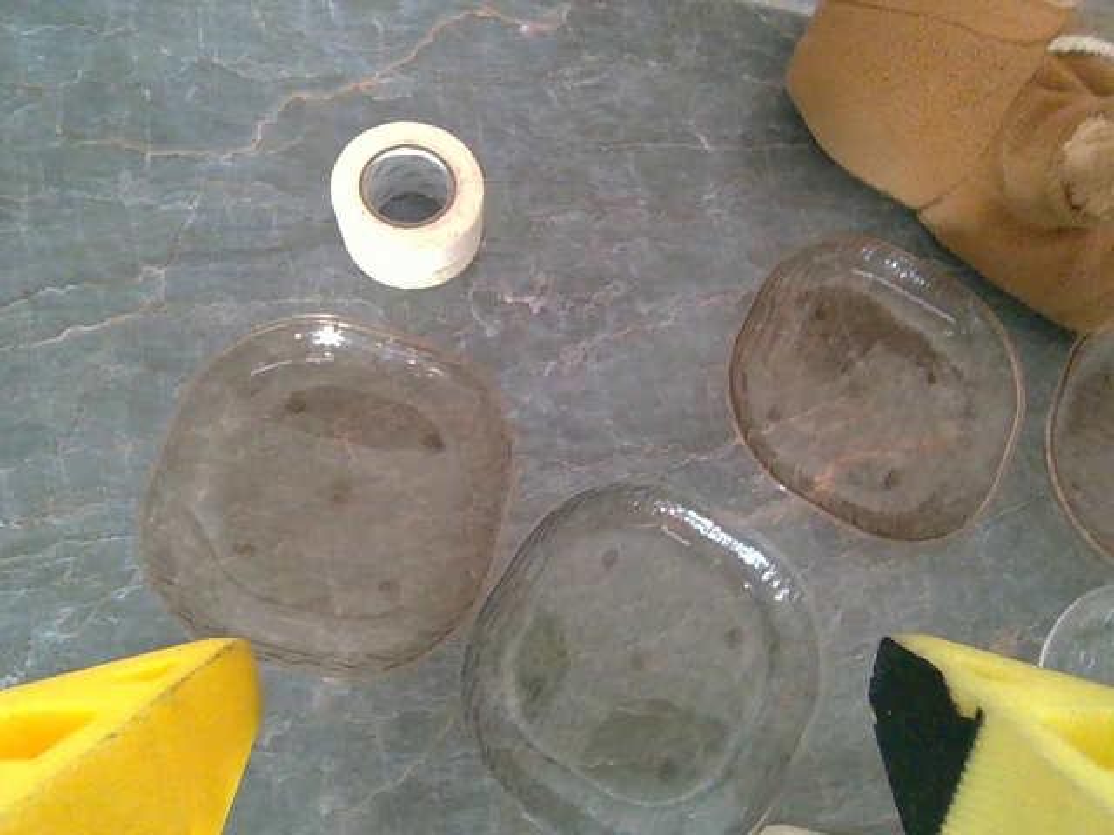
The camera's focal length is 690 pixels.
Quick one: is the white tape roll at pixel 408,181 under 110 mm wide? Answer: Yes
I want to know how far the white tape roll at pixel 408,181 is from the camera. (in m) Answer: 0.322 m
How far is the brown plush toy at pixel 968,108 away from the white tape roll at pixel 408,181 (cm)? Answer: 25.4 cm
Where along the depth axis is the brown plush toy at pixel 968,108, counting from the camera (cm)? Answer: 29.9 cm
